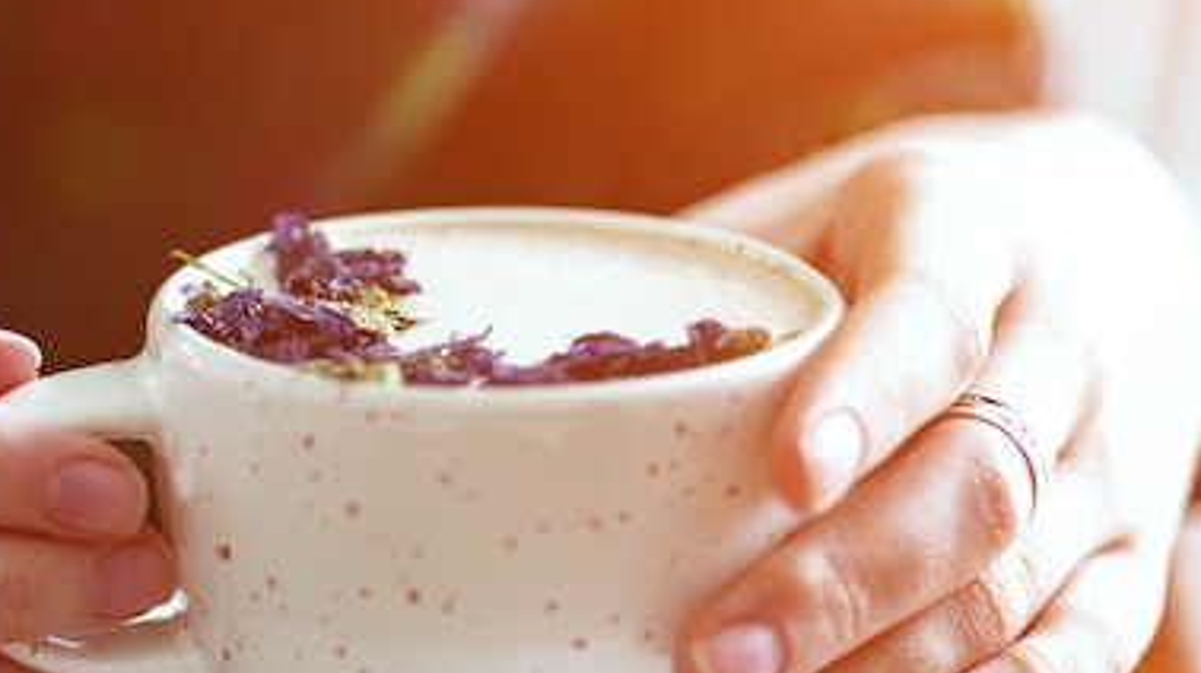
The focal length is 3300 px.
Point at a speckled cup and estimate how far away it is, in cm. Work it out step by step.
Location: (459, 522)
Opposite edges: (39, 668), (840, 306)
Apparent size = √((840 - 39)² + (668 - 306)²) = 879 px
True size ≈ 11.7 cm
Depth = focal length · true size / apparent size = 3300 · 11.7 / 879 = 43.9 cm
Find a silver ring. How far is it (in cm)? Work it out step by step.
Location: (1011, 430)
Opposite edges: (970, 392), (1046, 480)
Apparent size = √((1046 - 970)² + (480 - 392)²) = 116 px
True size ≈ 1.7 cm
Depth = focal length · true size / apparent size = 3300 · 1.7 / 116 = 48.4 cm
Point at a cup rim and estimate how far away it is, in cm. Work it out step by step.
Location: (522, 395)
Opposite edges: (154, 312), (840, 306)
Apparent size = √((840 - 154)² + (312 - 306)²) = 686 px
True size ≈ 9.4 cm
Depth = focal length · true size / apparent size = 3300 · 9.4 / 686 = 45.2 cm
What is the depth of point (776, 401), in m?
0.435
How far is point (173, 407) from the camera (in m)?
0.452
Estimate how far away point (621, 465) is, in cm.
42.6
